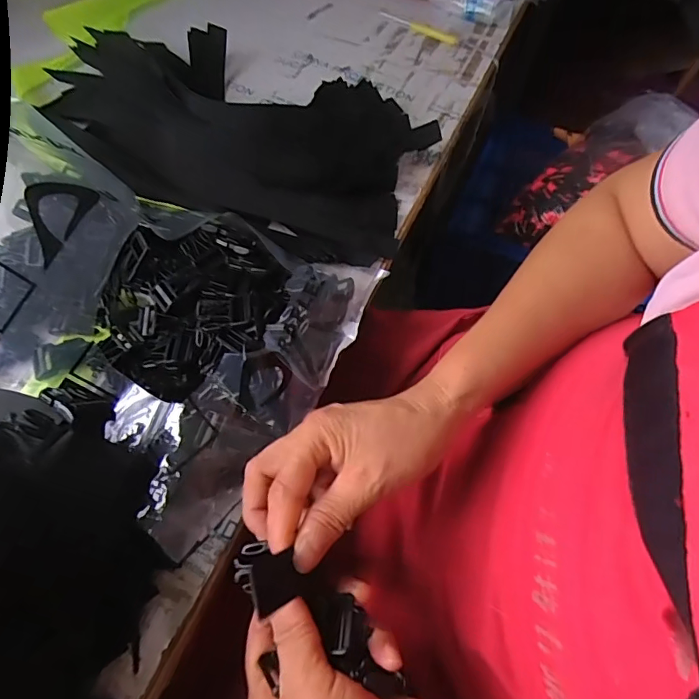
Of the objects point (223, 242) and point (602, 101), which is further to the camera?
point (602, 101)

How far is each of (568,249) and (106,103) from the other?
51.7 cm

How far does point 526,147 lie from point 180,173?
0.60 m

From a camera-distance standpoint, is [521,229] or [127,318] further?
[521,229]

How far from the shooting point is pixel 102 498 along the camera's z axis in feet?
1.00

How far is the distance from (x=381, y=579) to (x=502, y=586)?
13.4 centimetres

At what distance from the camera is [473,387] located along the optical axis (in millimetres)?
290

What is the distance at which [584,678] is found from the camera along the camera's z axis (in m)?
0.23

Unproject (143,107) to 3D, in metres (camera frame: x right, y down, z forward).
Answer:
(-0.222, -0.260, 0.515)

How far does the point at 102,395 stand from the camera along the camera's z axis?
0.37 m

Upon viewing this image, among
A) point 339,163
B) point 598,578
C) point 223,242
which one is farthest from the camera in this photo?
point 339,163

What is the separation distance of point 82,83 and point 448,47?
46.4 cm

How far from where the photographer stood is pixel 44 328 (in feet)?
1.39

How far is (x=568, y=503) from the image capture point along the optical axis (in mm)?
256

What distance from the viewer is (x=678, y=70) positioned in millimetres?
1139

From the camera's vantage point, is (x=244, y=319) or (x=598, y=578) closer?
(x=598, y=578)

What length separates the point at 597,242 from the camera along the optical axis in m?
0.33

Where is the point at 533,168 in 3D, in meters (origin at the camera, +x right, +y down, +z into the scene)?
(0.296, -0.291, 0.771)

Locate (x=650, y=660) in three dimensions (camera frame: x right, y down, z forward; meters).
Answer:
(0.128, 0.133, 0.204)

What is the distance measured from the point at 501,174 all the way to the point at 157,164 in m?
0.55

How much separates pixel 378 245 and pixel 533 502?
286 mm

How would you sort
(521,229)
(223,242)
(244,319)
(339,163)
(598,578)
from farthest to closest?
1. (521,229)
2. (339,163)
3. (223,242)
4. (244,319)
5. (598,578)

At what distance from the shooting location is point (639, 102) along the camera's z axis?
692 mm
